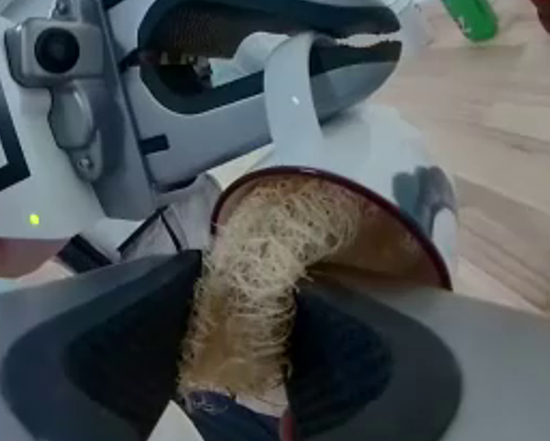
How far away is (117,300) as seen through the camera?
80 mm

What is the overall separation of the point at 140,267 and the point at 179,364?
0.122 feet

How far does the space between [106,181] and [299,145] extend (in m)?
0.08

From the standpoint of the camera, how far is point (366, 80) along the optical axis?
0.09 m

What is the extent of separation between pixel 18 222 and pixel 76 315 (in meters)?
0.06

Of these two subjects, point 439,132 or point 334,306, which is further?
point 439,132

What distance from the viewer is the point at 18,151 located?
94 mm

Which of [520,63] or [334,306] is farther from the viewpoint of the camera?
[520,63]

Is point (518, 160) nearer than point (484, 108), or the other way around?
point (518, 160)

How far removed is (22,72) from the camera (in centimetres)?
8.2

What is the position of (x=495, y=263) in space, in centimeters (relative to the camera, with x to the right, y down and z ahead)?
(20.3, 5.2, 29.4)

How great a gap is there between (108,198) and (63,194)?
2.2 cm

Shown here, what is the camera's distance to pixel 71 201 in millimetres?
111

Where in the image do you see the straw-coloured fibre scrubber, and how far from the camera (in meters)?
(261, 263), 0.105 meters

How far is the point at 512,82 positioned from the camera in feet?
1.20

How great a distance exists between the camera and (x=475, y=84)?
41.6 cm

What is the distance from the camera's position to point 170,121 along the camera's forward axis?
11.0 cm

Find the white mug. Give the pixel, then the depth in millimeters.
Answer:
(413,207), 84 millimeters

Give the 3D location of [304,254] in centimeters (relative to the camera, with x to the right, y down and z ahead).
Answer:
(0.9, 1.1, 10.8)
